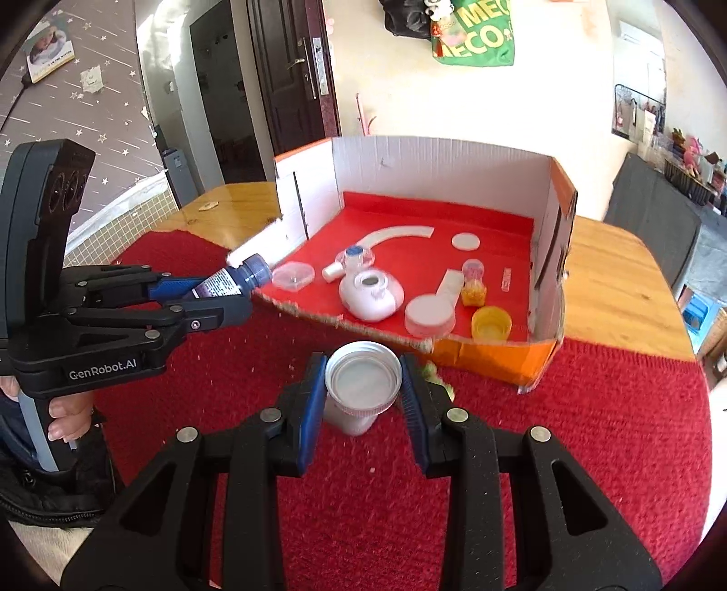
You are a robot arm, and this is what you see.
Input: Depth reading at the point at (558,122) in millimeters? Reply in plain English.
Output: It's 755 mm away.
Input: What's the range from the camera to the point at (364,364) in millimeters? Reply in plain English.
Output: The camera is 117 mm from the point at (364,364).
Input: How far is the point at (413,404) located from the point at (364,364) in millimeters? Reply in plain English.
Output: approx 37 mm
